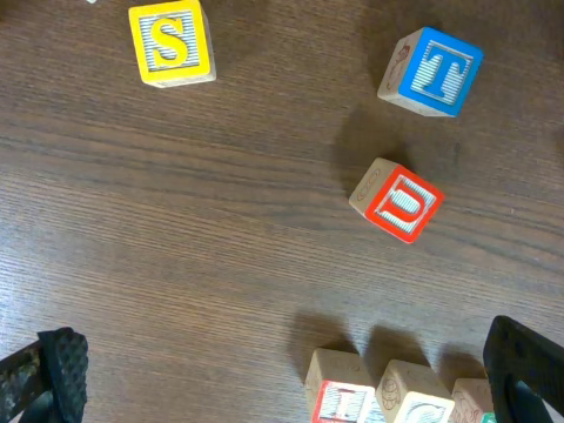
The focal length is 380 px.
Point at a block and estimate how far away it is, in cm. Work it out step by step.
Position in the image: (434, 65)
Edges: (392, 57), (469, 89)
Apparent size = sqrt((469 - 392)^2 + (89 - 57)^2) = 83 px
True size ≈ 3.9 cm
Depth = focal length * true size / apparent size = 380 * 3.9 / 83 = 17.9 cm
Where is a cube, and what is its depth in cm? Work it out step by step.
Position in the image: (168, 24)
Edges: (135, 49), (209, 38)
Apparent size = sqrt((209 - 135)^2 + (49 - 38)^2) = 75 px
True size ≈ 3.2 cm
Depth = focal length * true size / apparent size = 380 * 3.2 / 75 = 16.2 cm
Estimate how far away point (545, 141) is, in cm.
21.0
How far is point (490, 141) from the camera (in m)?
0.208
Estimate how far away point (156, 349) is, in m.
0.230
